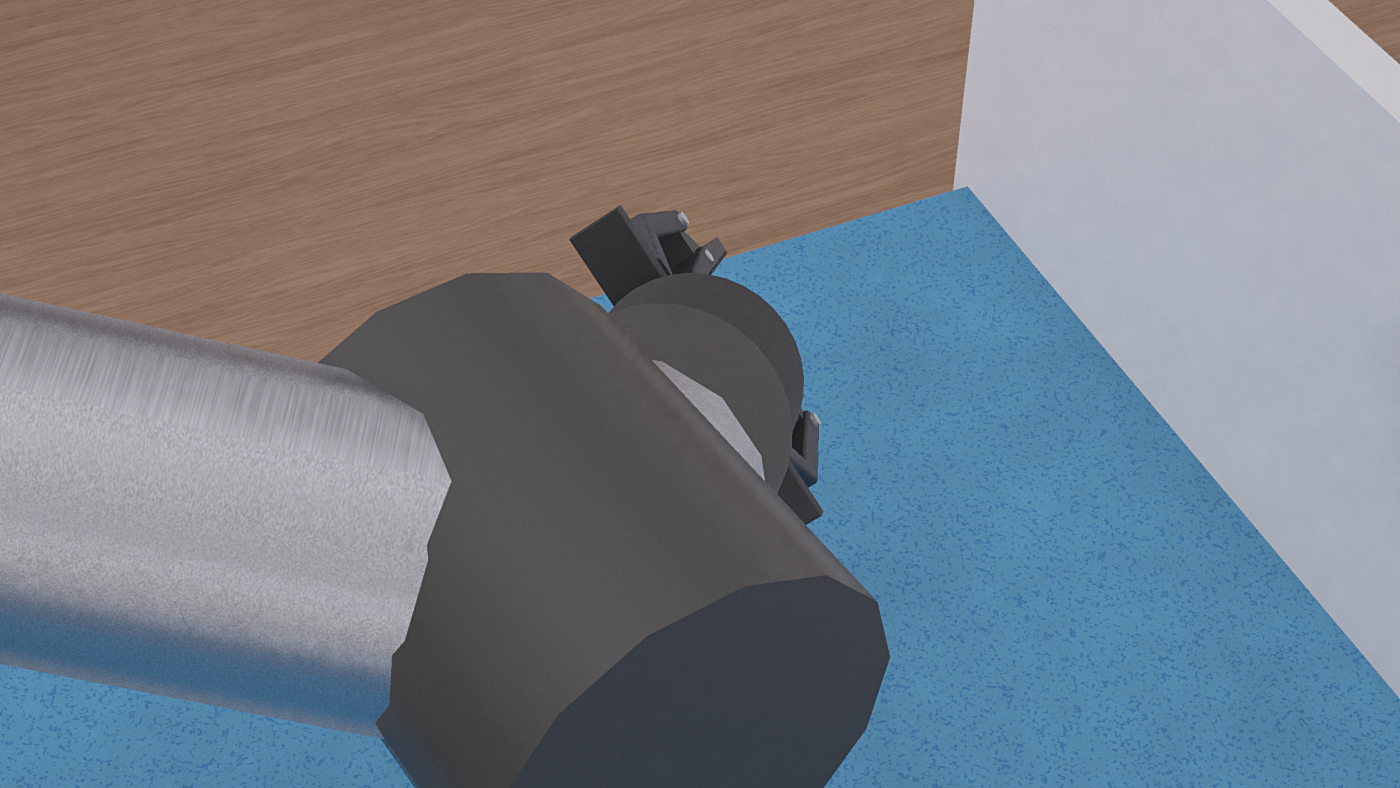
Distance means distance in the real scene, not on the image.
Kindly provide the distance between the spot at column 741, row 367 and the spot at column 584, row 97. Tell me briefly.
About 183.8 cm, straight-line.
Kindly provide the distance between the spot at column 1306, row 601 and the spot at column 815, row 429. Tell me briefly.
About 25.8 cm, straight-line.
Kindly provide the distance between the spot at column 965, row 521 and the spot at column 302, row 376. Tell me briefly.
About 48.8 cm, straight-line.
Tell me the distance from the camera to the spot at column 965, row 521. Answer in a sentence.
I'd estimate 94.4 cm.
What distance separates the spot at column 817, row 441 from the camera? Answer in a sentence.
I'd estimate 76.5 cm.
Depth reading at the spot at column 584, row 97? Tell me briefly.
243.1 cm, roughly.
